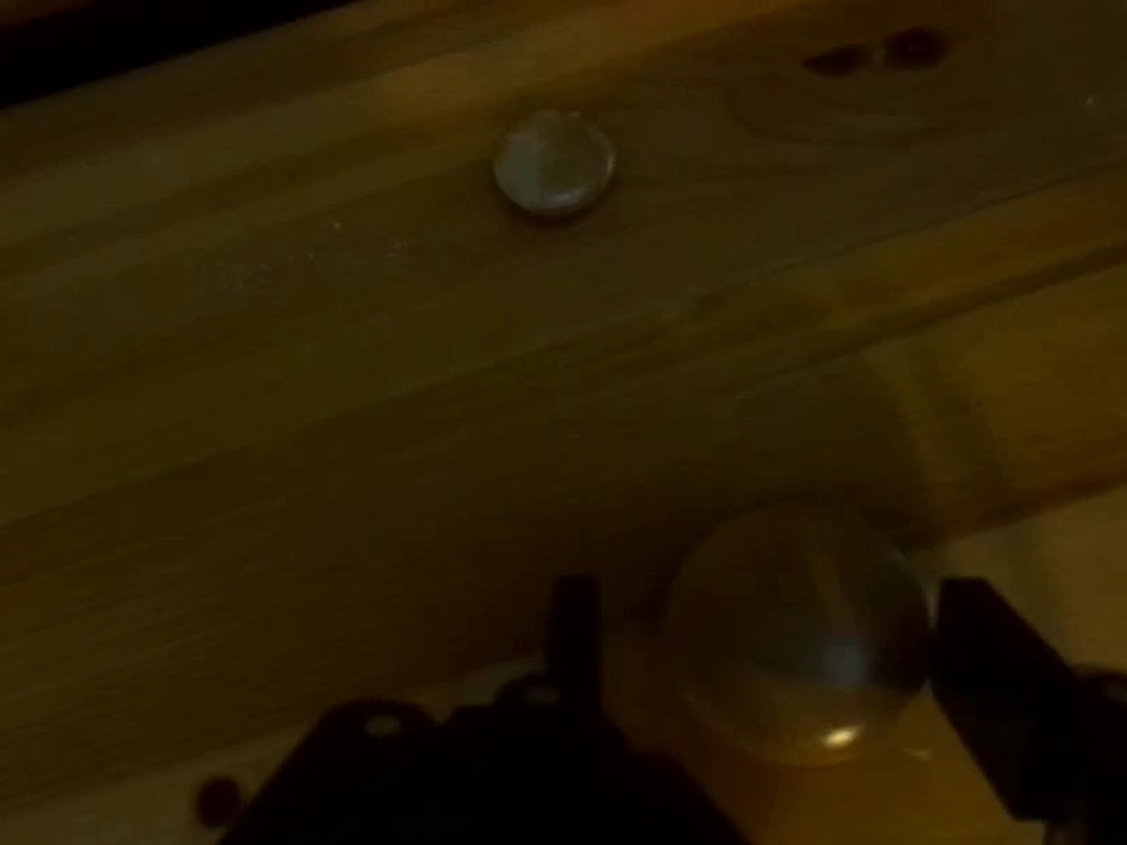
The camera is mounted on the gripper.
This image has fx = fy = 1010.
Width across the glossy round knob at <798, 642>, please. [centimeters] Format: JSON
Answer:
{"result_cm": 4.6}
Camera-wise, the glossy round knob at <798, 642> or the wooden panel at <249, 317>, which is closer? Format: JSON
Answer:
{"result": "glossy round knob"}
